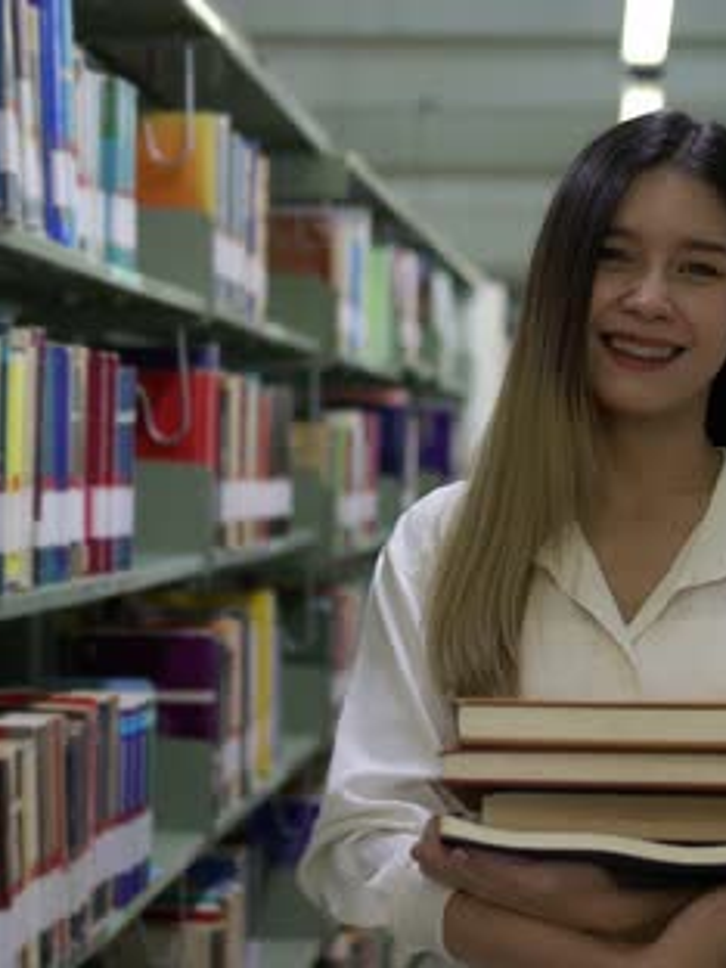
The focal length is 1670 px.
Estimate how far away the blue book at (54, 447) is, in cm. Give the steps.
Edges: (55, 344), (51, 581)
True size: about 34.6 cm
Apparent size = sqrt((55 - 51)^2 + (581 - 344)^2) = 237 px
Distance from the camera = focal length * true size / apparent size = 1670 * 34.6 / 237 = 243.8 cm
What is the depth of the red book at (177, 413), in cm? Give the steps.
Edges: (179, 363), (179, 464)
True size: about 20.7 cm
Apparent size = 464 - 363 = 101 px
Distance from the camera = focal length * true size / apparent size = 1670 * 20.7 / 101 = 342.3 cm
